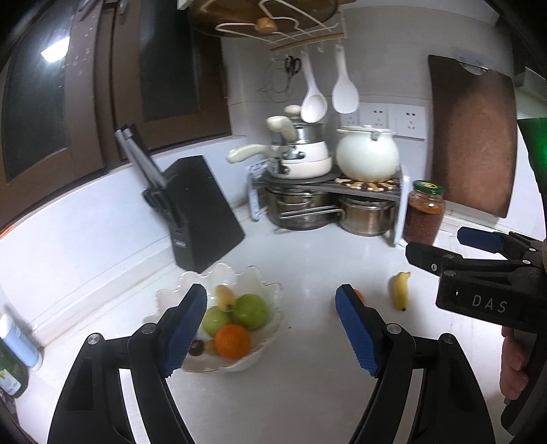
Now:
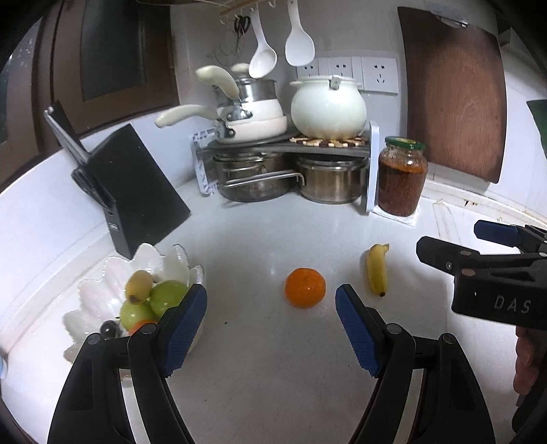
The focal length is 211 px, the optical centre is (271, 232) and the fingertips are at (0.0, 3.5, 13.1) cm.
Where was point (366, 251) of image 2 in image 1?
[393, 276]
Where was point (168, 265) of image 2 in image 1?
[242, 282]
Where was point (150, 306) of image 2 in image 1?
[232, 314]
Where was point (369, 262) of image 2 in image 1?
[395, 286]
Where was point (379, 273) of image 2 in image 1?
[402, 294]
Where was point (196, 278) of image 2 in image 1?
[273, 294]
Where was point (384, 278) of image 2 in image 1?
[405, 298]
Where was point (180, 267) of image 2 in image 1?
[255, 284]
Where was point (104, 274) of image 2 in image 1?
[179, 285]
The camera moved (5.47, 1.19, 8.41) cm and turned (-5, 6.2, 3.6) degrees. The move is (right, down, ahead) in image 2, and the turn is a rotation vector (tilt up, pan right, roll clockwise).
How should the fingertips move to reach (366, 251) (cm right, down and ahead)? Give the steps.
In image 1: (393, 276)
Lens distortion: too large to triangulate
Estimated depth ≈ 29.6 cm
Right of the camera ≈ 14.5 cm
Down from the camera ≈ 2.9 cm
Offset = (right, down, depth) - fingertips = (14.5, 2.9, 29.6) - (0.0, 3.5, 13.1) = (14.5, -0.6, 16.5) cm
Would the fingertips close on that exact spot? no
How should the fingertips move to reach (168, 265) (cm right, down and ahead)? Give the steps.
In image 1: (242, 282)
Lens distortion: too large to triangulate
Estimated depth ≈ 24.6 cm
Right of the camera ≈ -13.2 cm
Down from the camera ≈ 4.3 cm
Offset = (right, down, depth) - fingertips = (-13.2, 4.3, 24.6) - (0.0, 3.5, 13.1) = (-13.2, 0.8, 11.5) cm
Would the fingertips close on that exact spot? no
